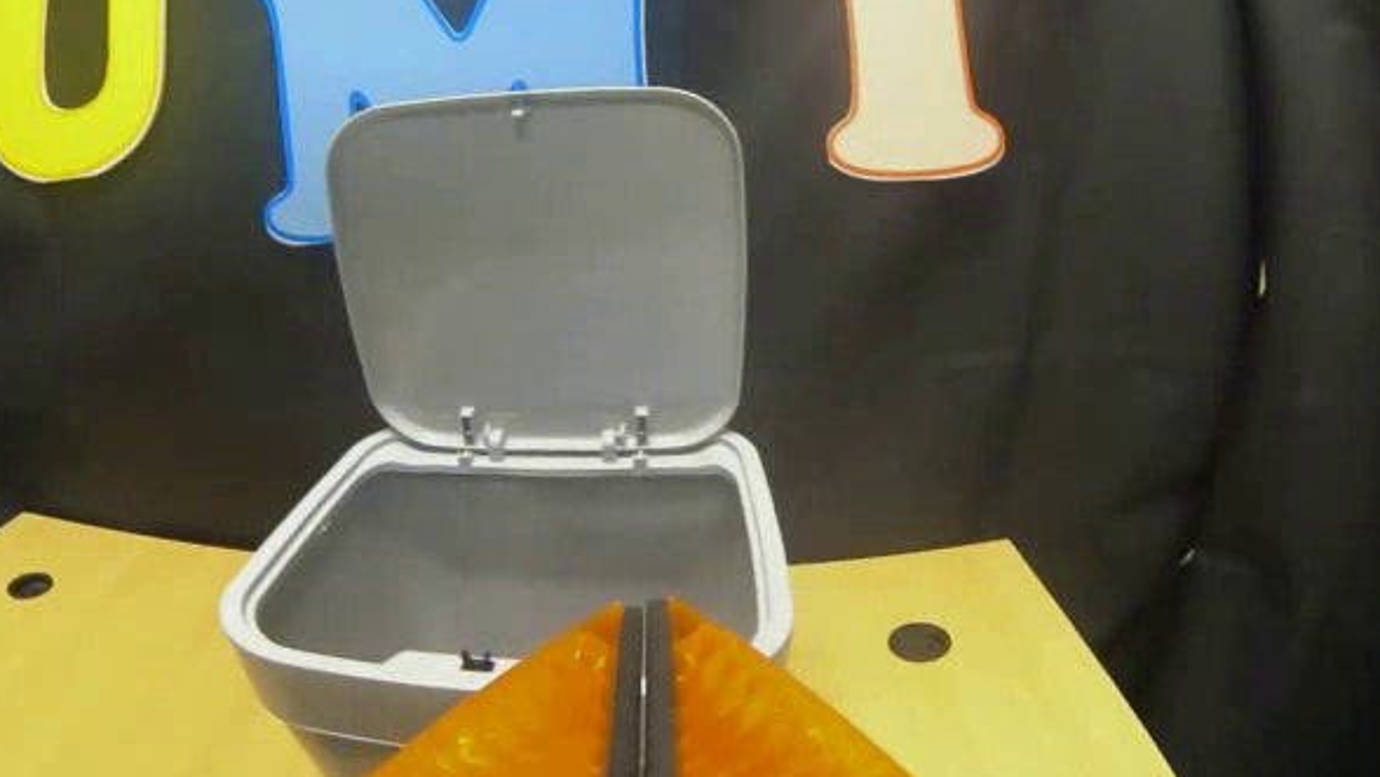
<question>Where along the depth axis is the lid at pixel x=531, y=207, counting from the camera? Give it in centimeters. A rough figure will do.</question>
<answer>34</answer>
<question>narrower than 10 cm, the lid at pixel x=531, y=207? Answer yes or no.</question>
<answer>no</answer>
